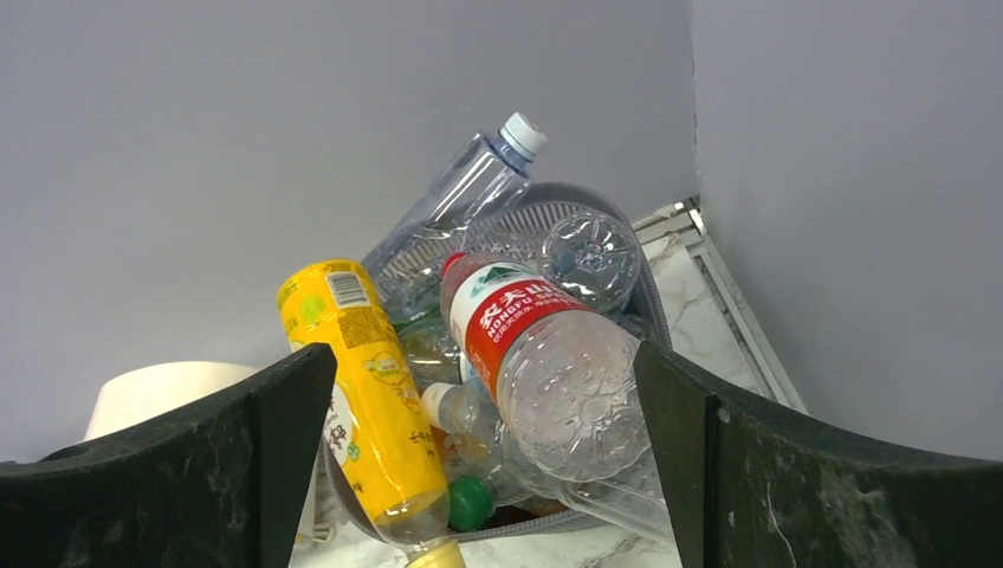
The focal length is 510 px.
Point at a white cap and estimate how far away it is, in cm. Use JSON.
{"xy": [521, 133], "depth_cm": 34.2}
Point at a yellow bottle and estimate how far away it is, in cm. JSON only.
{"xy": [377, 431], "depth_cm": 29.4}
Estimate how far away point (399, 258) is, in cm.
38.4
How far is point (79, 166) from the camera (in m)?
0.453
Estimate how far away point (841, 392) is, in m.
0.470
